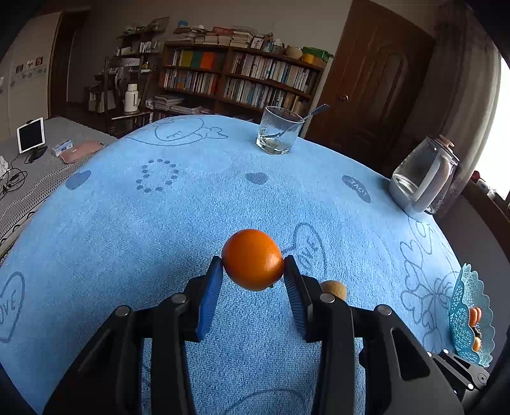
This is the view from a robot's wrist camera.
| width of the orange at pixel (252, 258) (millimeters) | 34 |
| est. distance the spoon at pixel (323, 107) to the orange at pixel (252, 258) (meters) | 0.272 |
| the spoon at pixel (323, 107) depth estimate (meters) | 0.267 |
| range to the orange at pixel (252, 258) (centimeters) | 10.9 |
